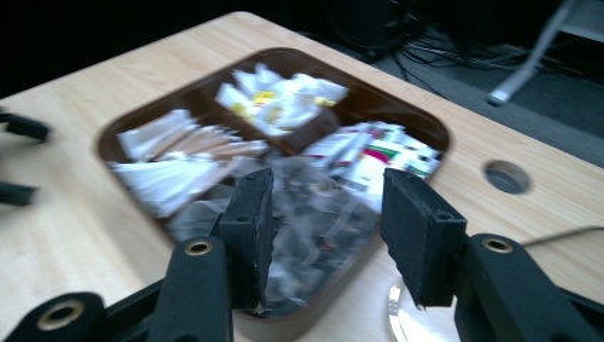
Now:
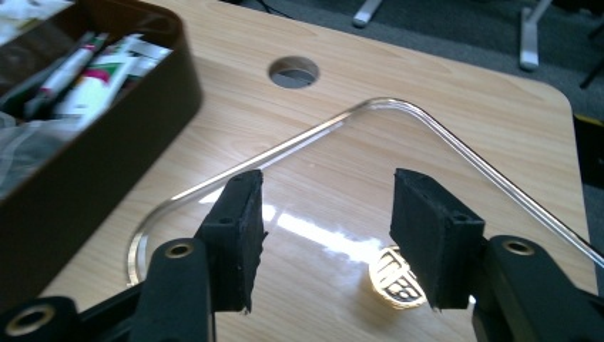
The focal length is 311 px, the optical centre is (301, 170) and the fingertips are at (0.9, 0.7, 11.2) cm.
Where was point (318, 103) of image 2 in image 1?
[536, 215]
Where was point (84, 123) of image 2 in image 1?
[371, 193]
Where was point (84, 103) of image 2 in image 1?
[368, 176]
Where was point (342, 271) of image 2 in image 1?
out of view
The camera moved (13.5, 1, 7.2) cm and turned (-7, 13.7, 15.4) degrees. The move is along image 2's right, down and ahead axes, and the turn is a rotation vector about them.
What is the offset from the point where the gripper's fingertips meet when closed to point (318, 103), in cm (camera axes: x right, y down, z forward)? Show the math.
Match in image 1: (536, 215)
Lens distortion: small
With the camera's turn undone = (536, 215) rotated by (7, -13.7, -15.4) degrees = (434, 127)
Parallax in x = 434 - 318 = 116 px
Pixels from centre = 434 - 301 = 133 px
Depth = (focal length * move right - pixels from centre * move ahead) / parallax = (311 * 13.5 - 133 * 7.2) / 116 = (4198.5 - 957.6) / 116 = 3240.9 / 116 = 27.9 cm
Right of the camera = (x - centre x) * depth / focal length = (318 - 301) * 27.9 / 311 = 1.5 cm
Down from the camera = (y - centre y) * depth / focal length = (103 - 170) * 27.9 / 311 = -6.0 cm
Offset = (right, down, depth) - fingertips = (1.5, -6.0, 27.9) - (0.9, 0.7, 11.2) = (0.6, -6.7, 16.7) cm
Is that point where the fingertips would close? no
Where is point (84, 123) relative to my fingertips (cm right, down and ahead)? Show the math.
Match in image 1: (371, 193)
Lens distortion: small
With the camera's turn undone = (371, 193) rotated by (7, -13.7, -15.4) degrees = (295, 146)
Parallax in x = 295 - 84 = 211 px
Pixels from centre = 295 - 301 = -6 px
Depth = (focal length * move right - pixels from centre * move ahead) / parallax = (311 * 13.5 - (-6) * 7.2) / 211 = (4198.5 - (-43.2)) / 211 = 4241.7 / 211 = 20.1 cm
Right of the camera: about -14.2 cm
Down from the camera: about -3.1 cm
Offset = (right, down, depth) - fingertips = (-14.2, -3.1, 20.1) - (0.9, 0.7, 11.2) = (-15.1, -3.8, 8.9) cm
Is that point where the fingertips would close? no
